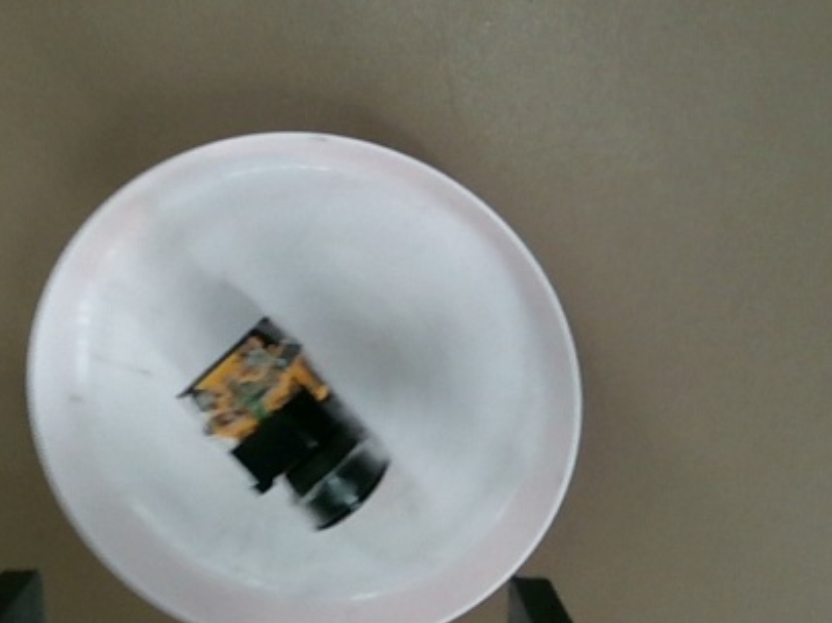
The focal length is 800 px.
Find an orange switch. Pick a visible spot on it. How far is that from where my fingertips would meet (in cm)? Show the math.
Where the fingertips would meet: pixel (283, 595), depth: about 16.4 cm
Orange switch: pixel (283, 421), depth: about 24.9 cm
Forward = object depth - fingertip depth = 24.9 - 16.4 = 8.5 cm
Right of the fingertips: about -0.5 cm
Down from the fingertips: about -2.4 cm
Straight-line distance = sqrt(forward^2 + right^2 + down^2) = sqrt(8.5^2 + (-0.5)^2 + (-2.4)^2) = 8.8 cm
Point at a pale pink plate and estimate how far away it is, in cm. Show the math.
Location: (494, 304)
Edges: (27, 393), (580, 393)
Span in pixels = 580 - 27 = 553 px
Physical span: about 18.6 cm
Depth = focal length * physical span / span in pixels = 800 * 18.6 / 553 = 26.9 cm
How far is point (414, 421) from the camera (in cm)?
27.6
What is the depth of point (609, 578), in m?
0.287
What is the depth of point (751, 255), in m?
0.252
